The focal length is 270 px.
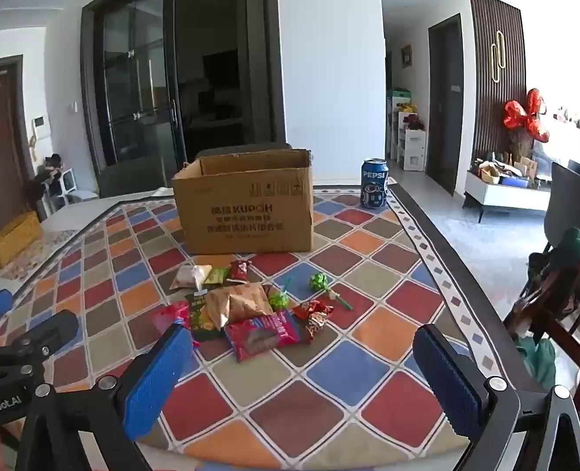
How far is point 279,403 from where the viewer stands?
0.738ft

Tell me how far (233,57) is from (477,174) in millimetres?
2796

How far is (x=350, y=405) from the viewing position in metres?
0.215

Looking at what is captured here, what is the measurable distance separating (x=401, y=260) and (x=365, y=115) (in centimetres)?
128.5

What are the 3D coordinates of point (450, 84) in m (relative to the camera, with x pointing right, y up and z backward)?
(1.906, 1.858, -2.472)

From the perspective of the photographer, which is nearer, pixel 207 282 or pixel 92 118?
pixel 207 282

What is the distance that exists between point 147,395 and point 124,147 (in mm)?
2238

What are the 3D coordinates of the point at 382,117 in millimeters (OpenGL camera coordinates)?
(539, 708, -1428)

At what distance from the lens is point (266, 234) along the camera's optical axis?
453 mm

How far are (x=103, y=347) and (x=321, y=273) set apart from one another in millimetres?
335

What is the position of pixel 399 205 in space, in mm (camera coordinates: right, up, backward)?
(269, 77, -625)

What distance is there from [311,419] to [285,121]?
5.032 feet

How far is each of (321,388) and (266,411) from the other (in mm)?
61

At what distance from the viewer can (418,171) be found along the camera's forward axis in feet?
11.315

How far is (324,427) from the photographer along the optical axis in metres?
0.197

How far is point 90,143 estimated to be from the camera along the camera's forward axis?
5.283 feet

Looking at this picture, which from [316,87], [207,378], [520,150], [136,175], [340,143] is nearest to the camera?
[207,378]

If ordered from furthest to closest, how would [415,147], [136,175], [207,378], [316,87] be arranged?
[415,147]
[316,87]
[136,175]
[207,378]

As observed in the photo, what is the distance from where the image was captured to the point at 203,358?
0.282m

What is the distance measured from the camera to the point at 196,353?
0.948ft

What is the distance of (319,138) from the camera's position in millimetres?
1524

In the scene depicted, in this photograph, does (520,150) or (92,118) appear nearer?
(92,118)

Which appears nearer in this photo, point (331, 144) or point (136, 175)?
point (136, 175)
